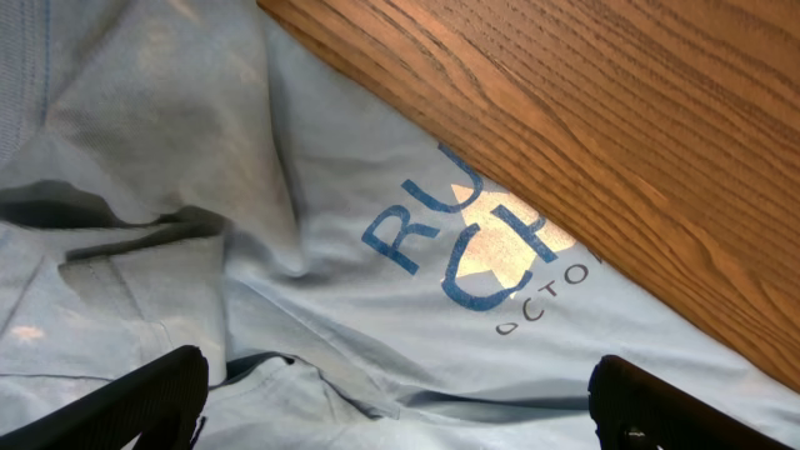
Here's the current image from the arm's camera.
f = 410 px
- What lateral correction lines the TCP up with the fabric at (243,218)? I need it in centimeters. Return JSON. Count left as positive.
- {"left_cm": 7.1}
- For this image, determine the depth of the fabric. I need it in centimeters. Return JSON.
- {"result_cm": 18.4}
